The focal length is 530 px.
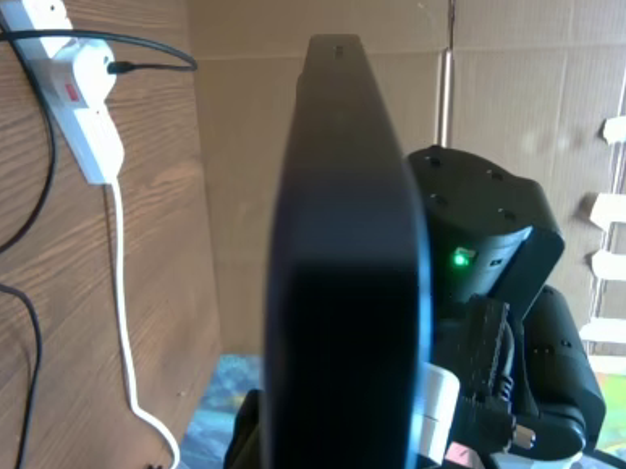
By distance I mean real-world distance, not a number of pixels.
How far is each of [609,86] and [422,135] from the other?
12.02 inches

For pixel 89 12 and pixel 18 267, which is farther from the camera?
pixel 89 12

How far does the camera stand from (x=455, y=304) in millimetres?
205

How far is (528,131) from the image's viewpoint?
0.909m

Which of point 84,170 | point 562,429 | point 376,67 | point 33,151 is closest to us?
point 562,429

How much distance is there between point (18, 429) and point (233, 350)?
2.215 ft

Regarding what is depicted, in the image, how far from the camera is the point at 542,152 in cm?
91.8

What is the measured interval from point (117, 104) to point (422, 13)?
0.514 m

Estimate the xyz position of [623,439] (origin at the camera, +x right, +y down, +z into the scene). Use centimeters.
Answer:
(65.6, 43.3, 110.6)

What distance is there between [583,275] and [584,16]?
45.1cm

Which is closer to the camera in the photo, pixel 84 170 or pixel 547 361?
pixel 547 361

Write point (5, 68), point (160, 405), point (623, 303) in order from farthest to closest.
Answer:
point (623, 303)
point (160, 405)
point (5, 68)

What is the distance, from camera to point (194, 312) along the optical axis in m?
0.912

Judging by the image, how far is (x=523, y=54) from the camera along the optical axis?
34.17 inches

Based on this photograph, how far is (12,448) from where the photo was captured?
42.6 centimetres

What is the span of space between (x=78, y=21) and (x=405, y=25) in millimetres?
525

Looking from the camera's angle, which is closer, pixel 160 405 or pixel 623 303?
pixel 160 405

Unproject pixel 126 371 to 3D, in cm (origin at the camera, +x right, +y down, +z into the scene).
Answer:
(-23.0, 16.9, 63.9)

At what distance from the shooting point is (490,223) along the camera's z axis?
0.645 ft

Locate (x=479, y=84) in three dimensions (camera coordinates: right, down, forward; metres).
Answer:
(0.278, -0.249, 0.890)

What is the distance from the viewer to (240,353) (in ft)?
3.617

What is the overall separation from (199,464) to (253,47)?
3.047ft

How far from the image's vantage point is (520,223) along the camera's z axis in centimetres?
20.0
